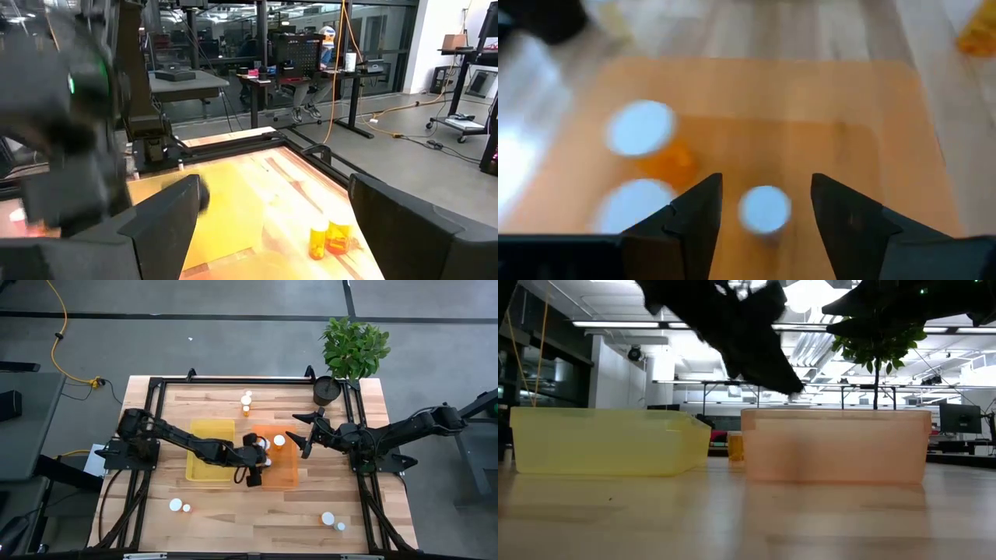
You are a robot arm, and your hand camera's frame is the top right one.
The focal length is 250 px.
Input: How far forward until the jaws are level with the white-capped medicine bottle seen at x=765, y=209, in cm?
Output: 2.2cm
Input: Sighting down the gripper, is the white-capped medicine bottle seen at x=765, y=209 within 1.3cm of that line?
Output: No
